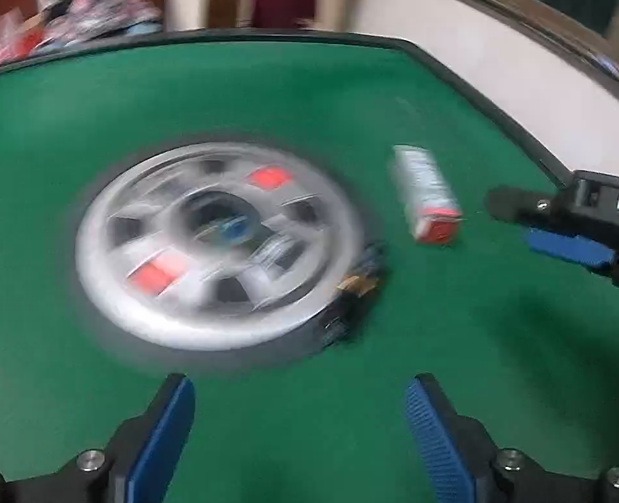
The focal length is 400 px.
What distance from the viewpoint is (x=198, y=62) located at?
48.9cm

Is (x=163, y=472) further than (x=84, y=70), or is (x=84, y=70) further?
(x=84, y=70)

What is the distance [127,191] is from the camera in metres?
0.29

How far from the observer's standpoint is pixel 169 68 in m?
0.46

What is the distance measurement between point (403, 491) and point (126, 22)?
6.384 feet

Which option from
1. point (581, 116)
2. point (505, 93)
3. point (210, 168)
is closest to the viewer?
point (210, 168)

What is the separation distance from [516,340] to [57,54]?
0.69 metres

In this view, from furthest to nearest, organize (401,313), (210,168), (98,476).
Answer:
1. (210,168)
2. (401,313)
3. (98,476)

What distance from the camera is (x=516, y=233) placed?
0.34 meters

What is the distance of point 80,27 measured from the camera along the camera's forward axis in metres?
1.33

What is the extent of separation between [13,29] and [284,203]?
187.3cm

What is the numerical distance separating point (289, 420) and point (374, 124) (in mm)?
347

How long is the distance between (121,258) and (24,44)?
1.86m

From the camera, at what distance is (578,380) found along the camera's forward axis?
23.7 centimetres

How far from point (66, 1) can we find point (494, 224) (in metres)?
1.91

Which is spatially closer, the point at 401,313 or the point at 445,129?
the point at 401,313

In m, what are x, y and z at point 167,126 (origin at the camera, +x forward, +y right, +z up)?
(0.362, -0.138, 0.125)

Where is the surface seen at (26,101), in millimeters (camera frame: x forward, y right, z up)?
(375, -346, 192)

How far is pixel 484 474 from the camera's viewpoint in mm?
67

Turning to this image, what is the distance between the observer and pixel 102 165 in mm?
308

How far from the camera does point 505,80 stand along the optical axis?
1.25 meters

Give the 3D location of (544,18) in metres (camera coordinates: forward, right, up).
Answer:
(1.052, 0.833, 0.842)

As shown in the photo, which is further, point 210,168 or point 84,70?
point 84,70
